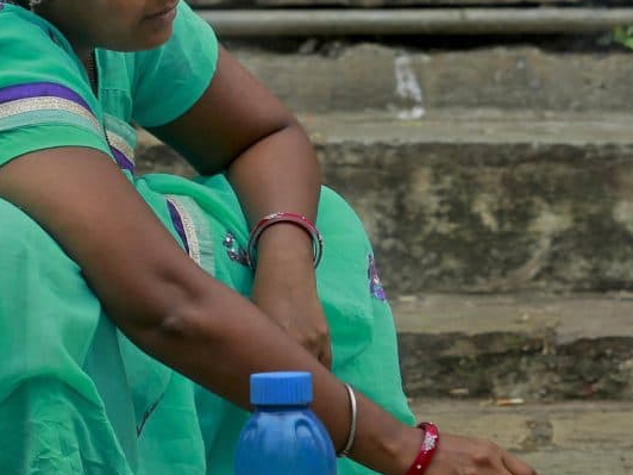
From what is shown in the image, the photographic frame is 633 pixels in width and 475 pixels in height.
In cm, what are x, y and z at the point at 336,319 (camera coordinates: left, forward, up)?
(-3, 574, -11)

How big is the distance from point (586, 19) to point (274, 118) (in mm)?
3287

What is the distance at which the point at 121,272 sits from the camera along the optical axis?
16.2ft

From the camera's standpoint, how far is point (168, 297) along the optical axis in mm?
4966

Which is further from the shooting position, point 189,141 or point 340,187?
point 340,187

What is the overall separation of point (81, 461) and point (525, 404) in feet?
13.1

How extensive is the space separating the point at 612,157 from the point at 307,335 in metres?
4.10

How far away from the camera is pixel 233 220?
5942 mm

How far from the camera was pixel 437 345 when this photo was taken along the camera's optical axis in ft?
29.1

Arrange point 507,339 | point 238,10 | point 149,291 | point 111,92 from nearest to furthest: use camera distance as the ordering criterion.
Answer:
point 149,291, point 111,92, point 507,339, point 238,10

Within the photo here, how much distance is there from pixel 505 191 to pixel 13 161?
4594 mm

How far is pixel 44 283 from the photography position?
4869mm

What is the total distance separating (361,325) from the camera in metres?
5.77

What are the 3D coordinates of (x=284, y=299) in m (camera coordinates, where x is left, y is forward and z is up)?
(0.04, 5.54, -0.08)

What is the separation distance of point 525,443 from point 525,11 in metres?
1.68

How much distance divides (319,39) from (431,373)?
181 centimetres

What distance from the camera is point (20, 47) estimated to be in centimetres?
519

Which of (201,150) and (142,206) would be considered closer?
(142,206)

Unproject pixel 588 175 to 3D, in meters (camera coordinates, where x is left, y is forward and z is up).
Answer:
(-0.62, 9.52, 0.14)

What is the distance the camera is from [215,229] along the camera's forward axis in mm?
5837

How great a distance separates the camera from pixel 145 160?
9.62m

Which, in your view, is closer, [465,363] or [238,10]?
[465,363]

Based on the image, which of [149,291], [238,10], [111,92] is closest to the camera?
[149,291]
